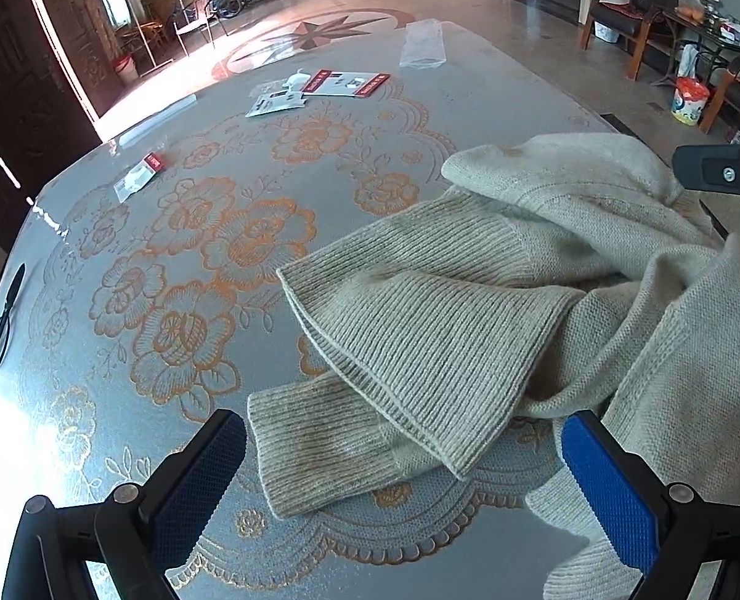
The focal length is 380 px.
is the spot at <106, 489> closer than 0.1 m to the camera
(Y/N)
N.
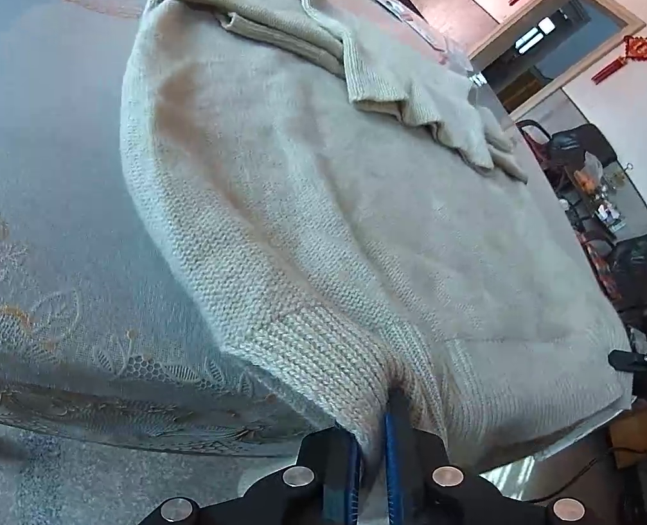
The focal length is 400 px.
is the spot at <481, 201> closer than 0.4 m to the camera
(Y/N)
Y.
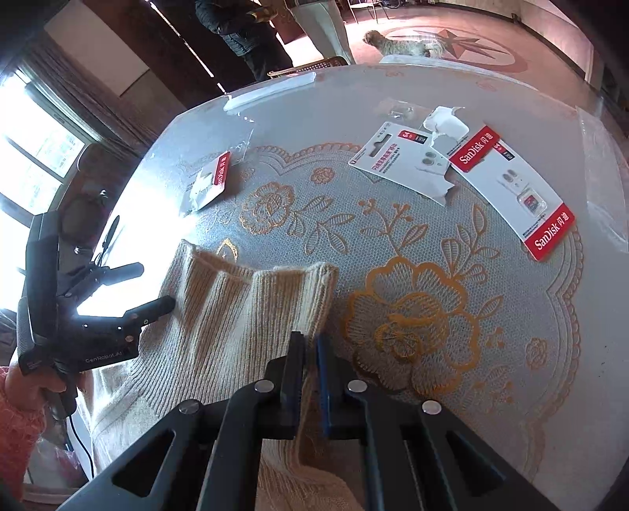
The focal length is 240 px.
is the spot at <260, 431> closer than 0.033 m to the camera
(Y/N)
N.
